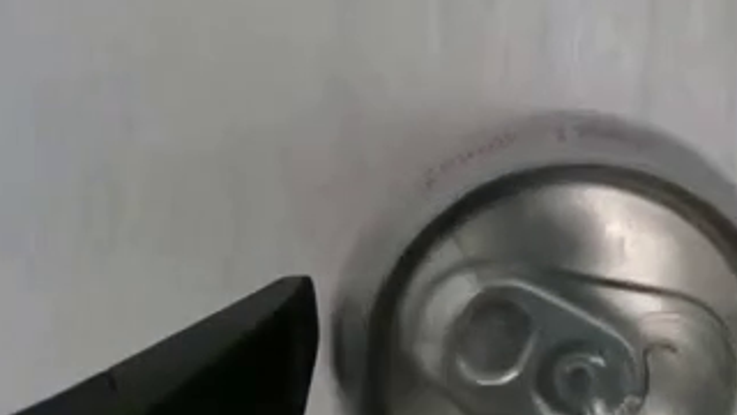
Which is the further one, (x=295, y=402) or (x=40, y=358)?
(x=40, y=358)

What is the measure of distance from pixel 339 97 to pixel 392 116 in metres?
0.02

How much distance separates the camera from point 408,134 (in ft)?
0.70

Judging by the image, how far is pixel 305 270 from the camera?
21.9cm

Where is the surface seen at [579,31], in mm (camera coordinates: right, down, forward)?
(59, -50, 202)

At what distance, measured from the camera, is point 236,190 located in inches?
8.70

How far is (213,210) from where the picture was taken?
222 mm

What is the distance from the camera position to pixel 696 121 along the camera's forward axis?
19.8cm

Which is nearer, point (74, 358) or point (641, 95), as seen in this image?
point (641, 95)

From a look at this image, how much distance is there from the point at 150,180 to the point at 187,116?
0.069ft

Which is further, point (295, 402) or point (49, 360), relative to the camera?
point (49, 360)

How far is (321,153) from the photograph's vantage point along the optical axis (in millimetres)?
216

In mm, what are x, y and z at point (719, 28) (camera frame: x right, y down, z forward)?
(98, -51, 196)

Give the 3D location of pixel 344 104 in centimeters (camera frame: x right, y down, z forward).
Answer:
(-0.6, -2.9, 21.4)

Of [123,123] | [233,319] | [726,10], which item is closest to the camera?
[233,319]

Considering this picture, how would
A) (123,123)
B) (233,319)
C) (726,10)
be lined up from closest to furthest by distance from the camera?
(233,319) → (726,10) → (123,123)

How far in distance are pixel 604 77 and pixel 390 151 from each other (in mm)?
64

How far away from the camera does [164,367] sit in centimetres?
8.1

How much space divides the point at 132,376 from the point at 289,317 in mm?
21

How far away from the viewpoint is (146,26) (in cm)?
22.2

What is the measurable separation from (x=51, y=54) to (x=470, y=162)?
4.73 inches

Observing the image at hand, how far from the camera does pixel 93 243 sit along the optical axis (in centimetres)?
22.9
